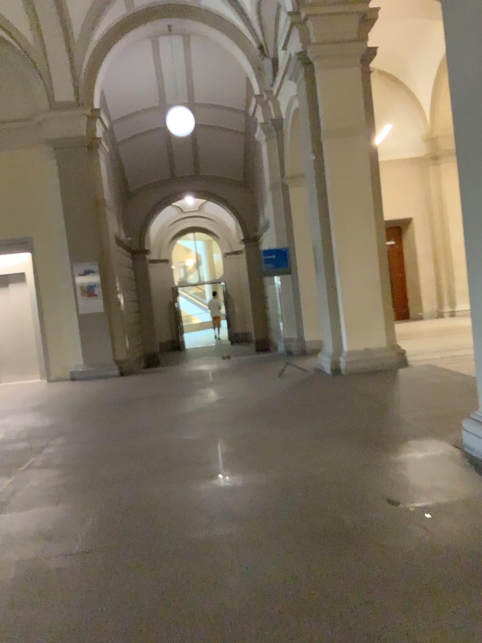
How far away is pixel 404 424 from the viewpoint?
427 centimetres

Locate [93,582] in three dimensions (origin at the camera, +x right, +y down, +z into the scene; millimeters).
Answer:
(-659, 1163, 2381)

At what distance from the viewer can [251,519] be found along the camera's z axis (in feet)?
9.36

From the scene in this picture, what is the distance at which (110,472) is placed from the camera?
3.92 meters

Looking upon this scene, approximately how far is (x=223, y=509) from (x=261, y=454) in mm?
982

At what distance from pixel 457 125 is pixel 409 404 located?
8.21ft

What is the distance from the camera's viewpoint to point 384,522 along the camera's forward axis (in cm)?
265

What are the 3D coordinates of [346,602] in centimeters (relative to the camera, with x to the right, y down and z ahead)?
(39, 106, 202)

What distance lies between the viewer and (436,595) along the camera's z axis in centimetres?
202

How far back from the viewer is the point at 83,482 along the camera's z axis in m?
3.77

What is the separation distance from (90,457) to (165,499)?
131 cm

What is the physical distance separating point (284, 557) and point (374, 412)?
258cm

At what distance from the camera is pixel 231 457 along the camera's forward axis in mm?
3988

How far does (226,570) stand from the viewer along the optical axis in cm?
235

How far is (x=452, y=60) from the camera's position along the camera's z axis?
3.25m

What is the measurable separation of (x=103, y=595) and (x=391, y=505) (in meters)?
1.50

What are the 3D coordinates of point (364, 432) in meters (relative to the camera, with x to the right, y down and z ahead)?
(0.96, 0.88, 4.22)
